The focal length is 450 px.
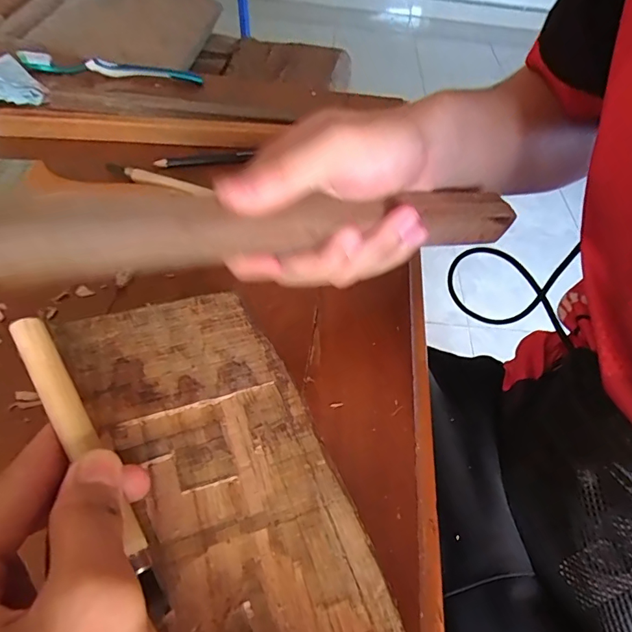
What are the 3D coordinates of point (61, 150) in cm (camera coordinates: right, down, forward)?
(-24.0, -15.2, 47.7)

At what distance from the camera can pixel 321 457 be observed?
19.4cm

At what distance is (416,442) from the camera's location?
24.7 cm

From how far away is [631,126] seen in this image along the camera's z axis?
233 mm

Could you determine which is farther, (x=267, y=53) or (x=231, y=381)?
(x=267, y=53)

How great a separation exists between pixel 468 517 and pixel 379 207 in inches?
8.71

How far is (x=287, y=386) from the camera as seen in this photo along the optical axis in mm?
220

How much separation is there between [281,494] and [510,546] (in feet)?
0.65

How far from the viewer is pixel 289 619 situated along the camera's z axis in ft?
0.49

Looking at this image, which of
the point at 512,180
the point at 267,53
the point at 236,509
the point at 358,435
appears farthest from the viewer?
the point at 267,53

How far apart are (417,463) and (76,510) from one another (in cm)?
16.6

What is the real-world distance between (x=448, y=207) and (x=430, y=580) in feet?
0.67

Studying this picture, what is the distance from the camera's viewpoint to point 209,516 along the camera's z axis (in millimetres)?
175

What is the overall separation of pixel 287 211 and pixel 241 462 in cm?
11.6

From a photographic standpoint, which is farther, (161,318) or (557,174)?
(557,174)

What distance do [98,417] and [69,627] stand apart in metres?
0.12

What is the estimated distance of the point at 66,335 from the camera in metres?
0.24

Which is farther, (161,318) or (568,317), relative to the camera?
(568,317)

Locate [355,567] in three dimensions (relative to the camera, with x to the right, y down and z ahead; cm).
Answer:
(1.5, 9.6, 16.1)

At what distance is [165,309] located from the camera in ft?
0.83

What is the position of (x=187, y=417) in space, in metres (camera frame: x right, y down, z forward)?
(-0.058, 0.048, 0.209)

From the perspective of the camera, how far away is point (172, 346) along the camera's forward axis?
0.24 meters

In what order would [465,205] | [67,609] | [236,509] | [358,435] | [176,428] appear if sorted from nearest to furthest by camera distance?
[67,609], [236,509], [176,428], [358,435], [465,205]
